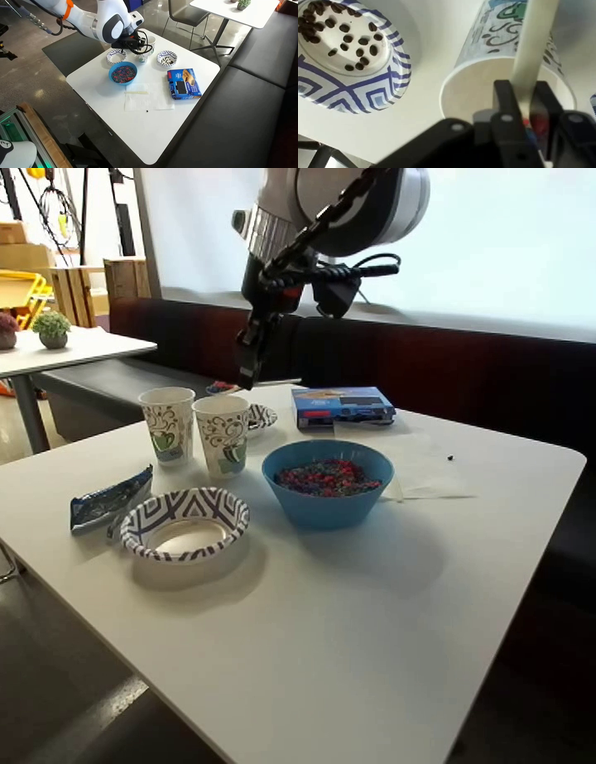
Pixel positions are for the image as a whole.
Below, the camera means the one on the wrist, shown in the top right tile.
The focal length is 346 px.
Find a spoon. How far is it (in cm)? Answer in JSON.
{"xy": [538, 25], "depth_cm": 14.5}
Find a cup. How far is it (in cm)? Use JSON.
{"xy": [494, 36], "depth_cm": 22.3}
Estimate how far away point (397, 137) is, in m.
0.453
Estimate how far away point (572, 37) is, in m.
0.315
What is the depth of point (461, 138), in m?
0.114
